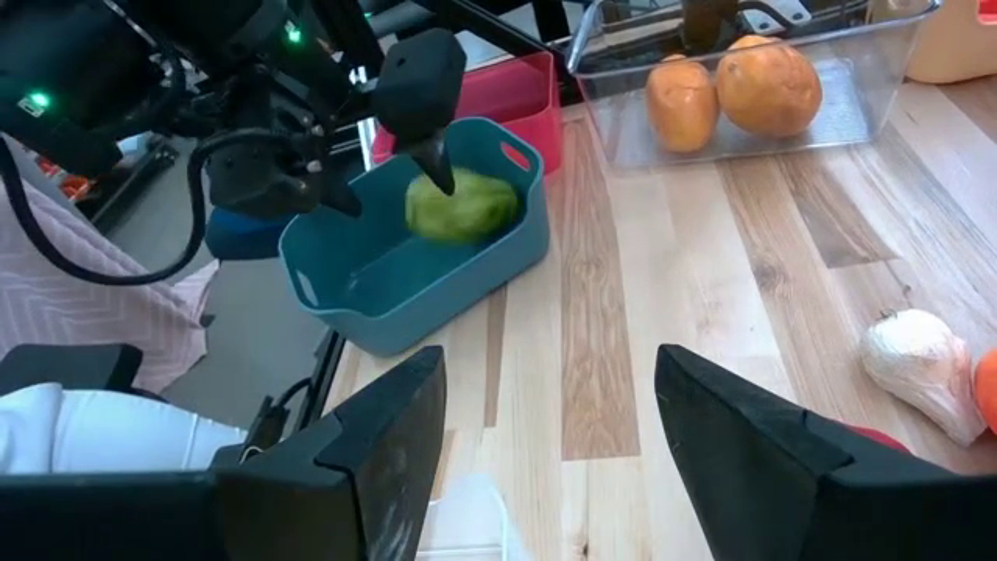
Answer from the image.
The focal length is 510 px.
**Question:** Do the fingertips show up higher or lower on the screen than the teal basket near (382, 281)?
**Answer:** Lower

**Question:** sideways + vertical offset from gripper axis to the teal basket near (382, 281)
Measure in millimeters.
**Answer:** Left by 122 millimeters / down by 103 millimeters

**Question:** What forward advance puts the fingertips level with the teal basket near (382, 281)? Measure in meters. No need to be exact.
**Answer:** 0.34 meters

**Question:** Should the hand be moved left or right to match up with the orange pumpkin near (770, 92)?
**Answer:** Right

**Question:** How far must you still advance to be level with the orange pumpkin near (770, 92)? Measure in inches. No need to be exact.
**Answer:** 12 inches

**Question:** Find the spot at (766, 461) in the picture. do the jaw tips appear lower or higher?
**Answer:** Higher

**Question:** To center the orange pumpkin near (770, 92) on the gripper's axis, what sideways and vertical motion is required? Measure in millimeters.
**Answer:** Right by 187 millimeters / up by 58 millimeters

